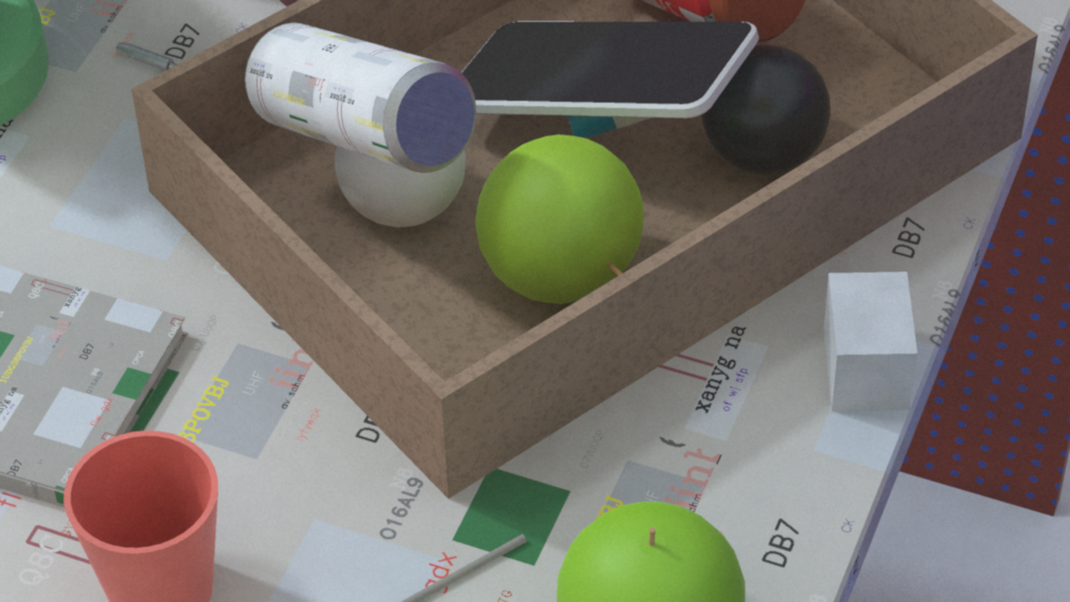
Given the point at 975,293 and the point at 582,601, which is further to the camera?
the point at 975,293

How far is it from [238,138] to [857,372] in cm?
36.0

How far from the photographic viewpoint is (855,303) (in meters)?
1.362

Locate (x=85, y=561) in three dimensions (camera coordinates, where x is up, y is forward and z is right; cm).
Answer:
(-12.2, 132.2, -21.0)

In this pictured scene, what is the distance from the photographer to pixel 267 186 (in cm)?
147.6

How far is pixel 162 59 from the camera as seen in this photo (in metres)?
1.534

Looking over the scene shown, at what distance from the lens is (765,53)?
1.441 meters

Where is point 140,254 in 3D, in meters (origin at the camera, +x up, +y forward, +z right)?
(0.024, 1.450, -0.203)

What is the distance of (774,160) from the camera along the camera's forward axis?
144.1 centimetres

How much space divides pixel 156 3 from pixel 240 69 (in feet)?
0.461

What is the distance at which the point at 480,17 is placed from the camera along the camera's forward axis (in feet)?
5.111

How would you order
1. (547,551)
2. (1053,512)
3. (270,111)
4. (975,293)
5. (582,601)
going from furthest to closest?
(1053,512)
(975,293)
(270,111)
(547,551)
(582,601)

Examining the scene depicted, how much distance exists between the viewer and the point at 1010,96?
1458 mm

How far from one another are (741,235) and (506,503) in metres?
0.173

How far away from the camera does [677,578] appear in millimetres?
1218

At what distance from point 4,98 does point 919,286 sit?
0.491m

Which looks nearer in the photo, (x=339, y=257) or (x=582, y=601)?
(x=582, y=601)
